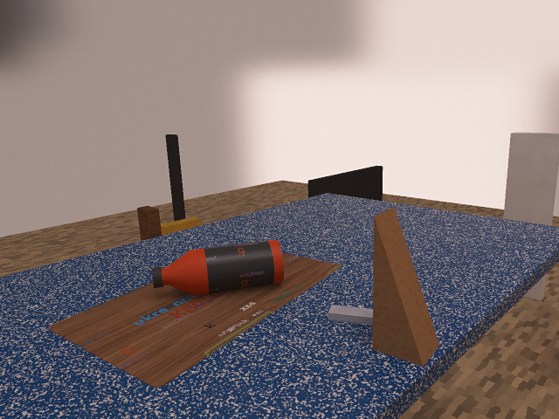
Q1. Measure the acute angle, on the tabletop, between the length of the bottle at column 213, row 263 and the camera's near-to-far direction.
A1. 75°

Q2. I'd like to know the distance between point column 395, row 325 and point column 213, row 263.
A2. 27.5 cm

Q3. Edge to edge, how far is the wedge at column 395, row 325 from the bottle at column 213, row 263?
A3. 18.2 cm

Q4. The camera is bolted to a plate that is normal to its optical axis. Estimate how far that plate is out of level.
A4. 76°

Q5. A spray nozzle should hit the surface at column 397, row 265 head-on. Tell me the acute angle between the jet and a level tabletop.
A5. 21°

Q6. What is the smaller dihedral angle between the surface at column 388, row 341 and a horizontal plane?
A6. 90°

